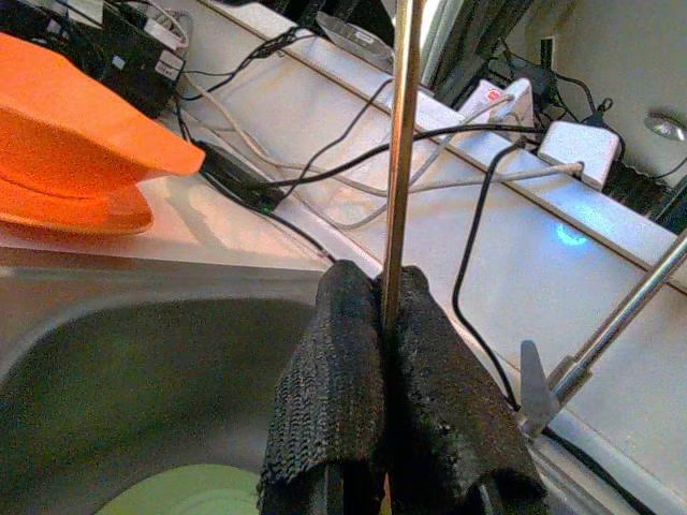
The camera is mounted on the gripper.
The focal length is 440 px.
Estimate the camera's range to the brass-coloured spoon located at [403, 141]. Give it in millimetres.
Maybe 70 mm.
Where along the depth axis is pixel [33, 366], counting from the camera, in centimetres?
Pixel [33, 366] sits about 18.1 cm away.
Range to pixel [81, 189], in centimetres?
26.4 cm or so.
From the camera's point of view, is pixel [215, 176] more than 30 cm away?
yep
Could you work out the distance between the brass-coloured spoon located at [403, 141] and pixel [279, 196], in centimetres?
Close to 52.5 cm.
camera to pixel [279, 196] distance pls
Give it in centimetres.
It's roughly 58.2 cm from the lens.
